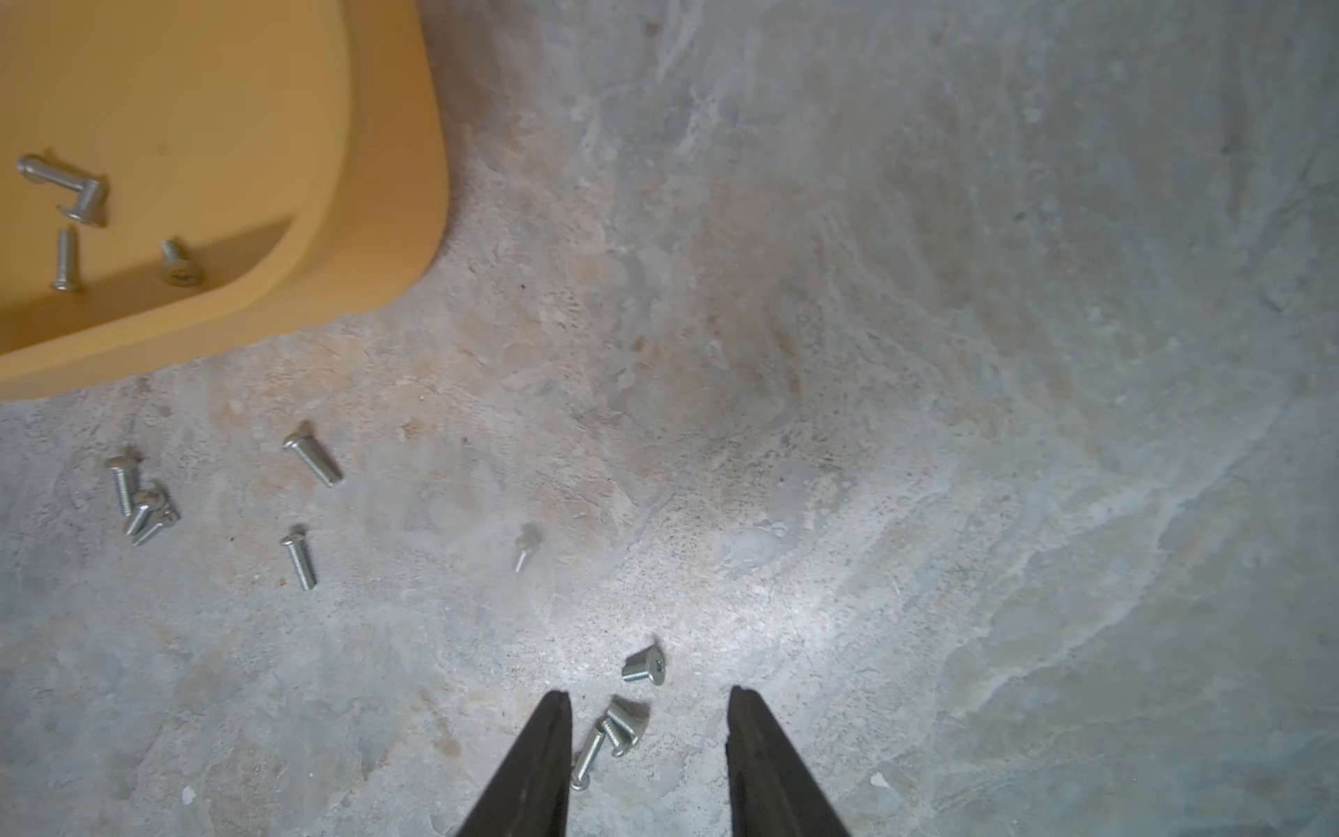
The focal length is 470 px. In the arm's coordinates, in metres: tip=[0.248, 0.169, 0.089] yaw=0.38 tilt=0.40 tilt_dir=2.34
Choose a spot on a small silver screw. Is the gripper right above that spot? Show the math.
Small silver screw: at (300, 443)
Spot straight below the gripper: (686, 566)
Gap right in the picture ≈ -0.152 m
Gap up in the picture ≈ 0.041 m
Picture right, in the arm's axes = (cos(yaw), sin(yaw)) = (cos(0.38), sin(0.38)) = (0.929, 0.371)
Picture up, in the arm's axes = (-sin(yaw), cos(yaw)) = (-0.371, 0.929)
Move = gap right · picture right + gap up · picture up = -0.152 · (0.929, 0.371) + 0.041 · (-0.371, 0.929) = (-0.156, -0.018) m
New position = tip + move = (0.248, 0.169) + (-0.156, -0.018) = (0.092, 0.151) m
Distance to move = √((-0.156)² + (-0.018)²) = 0.157 m
Lined up (within 0.02 m)? 0.157 ≥ 0.02, so no
